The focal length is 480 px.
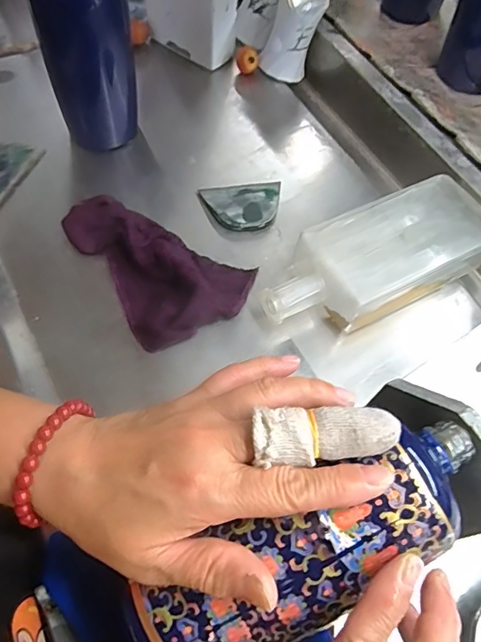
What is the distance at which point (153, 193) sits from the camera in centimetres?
49.6

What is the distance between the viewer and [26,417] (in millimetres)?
235

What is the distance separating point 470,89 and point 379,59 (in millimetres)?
111

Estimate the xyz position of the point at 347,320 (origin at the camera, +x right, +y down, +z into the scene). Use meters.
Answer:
(0.090, 0.001, 0.405)

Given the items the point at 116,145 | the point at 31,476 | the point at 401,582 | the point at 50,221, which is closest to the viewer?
the point at 401,582

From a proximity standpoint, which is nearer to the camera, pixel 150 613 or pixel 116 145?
pixel 150 613

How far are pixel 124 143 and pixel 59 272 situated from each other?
174mm

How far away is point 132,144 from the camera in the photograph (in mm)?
523

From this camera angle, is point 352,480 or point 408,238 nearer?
point 352,480

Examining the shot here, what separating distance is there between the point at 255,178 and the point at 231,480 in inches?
14.84

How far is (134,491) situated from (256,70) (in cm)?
55.4

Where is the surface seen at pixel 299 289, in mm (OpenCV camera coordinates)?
(49, -25, 404)

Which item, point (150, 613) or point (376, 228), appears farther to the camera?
point (376, 228)

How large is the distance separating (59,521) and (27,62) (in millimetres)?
565

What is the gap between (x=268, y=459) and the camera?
0.205 meters

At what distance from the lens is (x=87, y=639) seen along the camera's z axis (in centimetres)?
25.5

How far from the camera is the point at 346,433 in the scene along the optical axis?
0.683 ft

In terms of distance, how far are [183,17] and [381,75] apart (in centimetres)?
23.5

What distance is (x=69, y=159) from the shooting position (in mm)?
508

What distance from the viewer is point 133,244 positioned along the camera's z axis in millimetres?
429

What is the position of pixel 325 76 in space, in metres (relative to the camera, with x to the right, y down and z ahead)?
(0.106, -0.307, 0.627)

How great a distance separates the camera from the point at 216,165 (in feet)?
1.696

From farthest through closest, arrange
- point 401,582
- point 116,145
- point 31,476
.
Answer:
point 116,145 > point 31,476 > point 401,582
